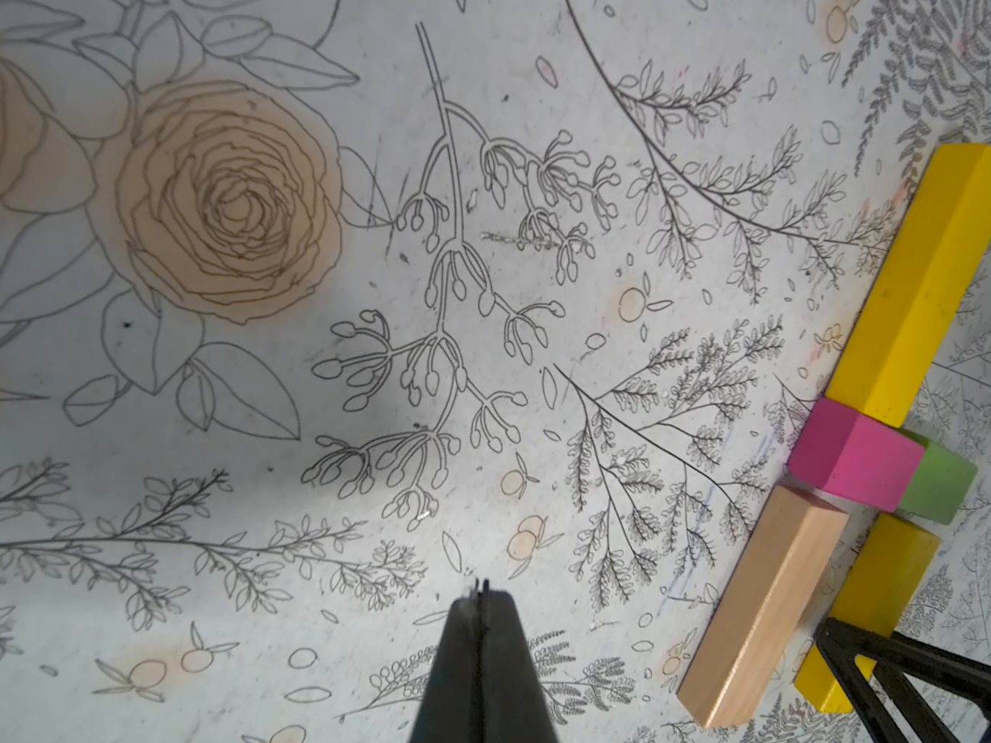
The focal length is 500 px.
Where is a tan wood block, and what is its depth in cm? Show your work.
Position in the image: (758, 615)
Opposite edges: (705, 729), (814, 496)
Apparent size = sqrt((814 - 705)^2 + (729 - 496)^2) = 257 px
Actual size: about 9.8 cm
Distance = focal length * actual size / apparent size = 500 * 9.8 / 257 = 19.1 cm
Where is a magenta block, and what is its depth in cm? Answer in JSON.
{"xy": [854, 456], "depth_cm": 18.3}
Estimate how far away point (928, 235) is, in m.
0.172
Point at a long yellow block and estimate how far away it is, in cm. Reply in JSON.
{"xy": [919, 289], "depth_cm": 17.1}
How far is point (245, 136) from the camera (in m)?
0.086
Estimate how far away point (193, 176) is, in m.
0.084
